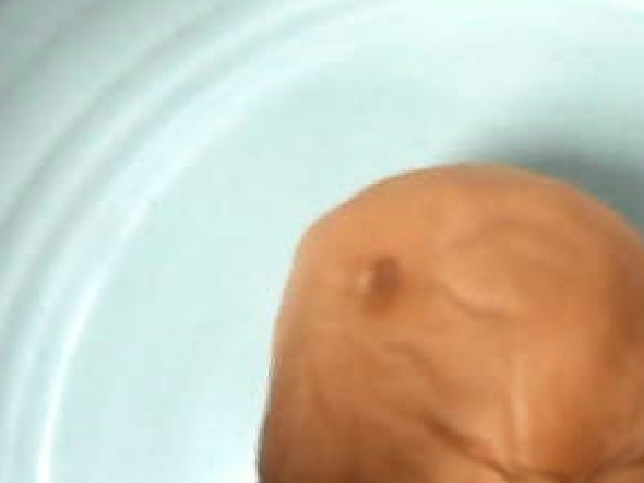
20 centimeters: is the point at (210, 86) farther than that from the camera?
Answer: no
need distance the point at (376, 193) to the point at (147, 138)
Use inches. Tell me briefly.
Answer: The point at (147, 138) lies at a distance from the point at (376, 193) of about 2.2 inches.
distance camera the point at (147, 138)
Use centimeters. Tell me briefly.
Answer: Looking through the camera, the point at (147, 138) is about 15.2 centimeters away.
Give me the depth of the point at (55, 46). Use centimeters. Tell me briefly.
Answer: The camera is separated from the point at (55, 46) by 14.8 centimeters.
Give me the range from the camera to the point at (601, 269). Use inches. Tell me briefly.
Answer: The point at (601, 269) is at a depth of 3.8 inches.
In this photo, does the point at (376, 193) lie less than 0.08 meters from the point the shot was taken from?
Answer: no
